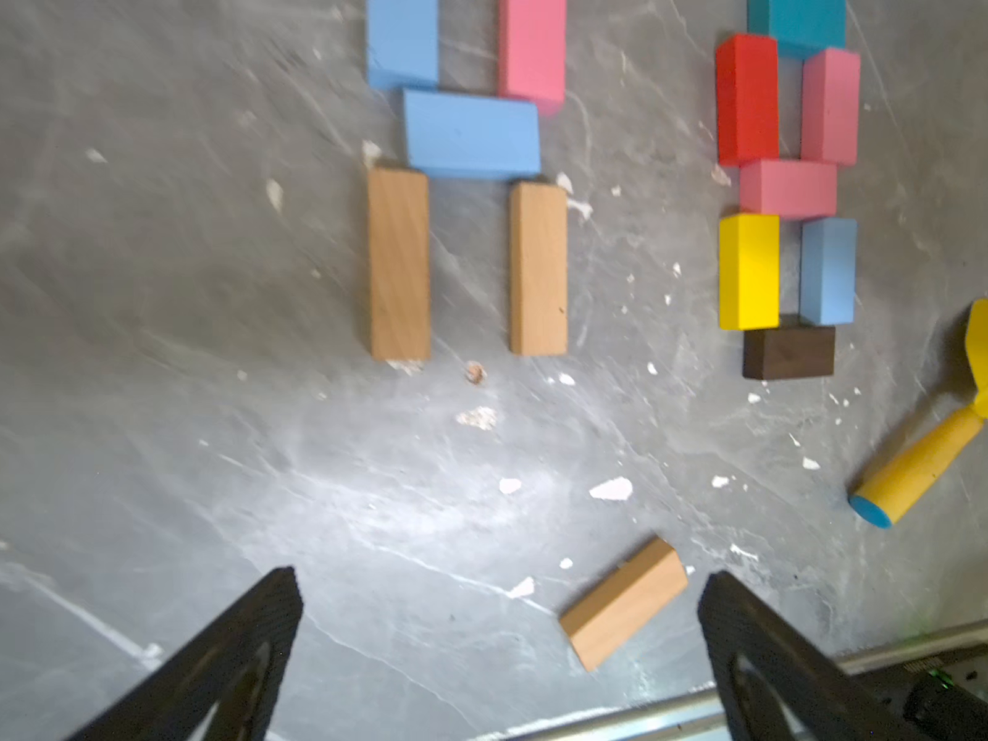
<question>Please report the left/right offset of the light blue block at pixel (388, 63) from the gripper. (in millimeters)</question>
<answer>43 millimeters to the left.</answer>
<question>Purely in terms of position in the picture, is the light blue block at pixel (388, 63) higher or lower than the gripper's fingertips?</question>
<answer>Higher.</answer>
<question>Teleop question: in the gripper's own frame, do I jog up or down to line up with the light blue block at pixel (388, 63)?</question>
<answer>Up.</answer>
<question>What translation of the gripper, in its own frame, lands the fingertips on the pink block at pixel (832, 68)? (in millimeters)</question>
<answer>201 millimeters to the right, 122 millimeters up, 228 millimeters forward.</answer>
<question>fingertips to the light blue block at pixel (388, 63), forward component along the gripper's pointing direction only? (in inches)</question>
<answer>About 5.6 inches.</answer>
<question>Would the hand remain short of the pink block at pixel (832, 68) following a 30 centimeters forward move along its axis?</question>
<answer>No.</answer>
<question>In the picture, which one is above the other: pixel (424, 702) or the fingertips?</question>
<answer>The fingertips.</answer>
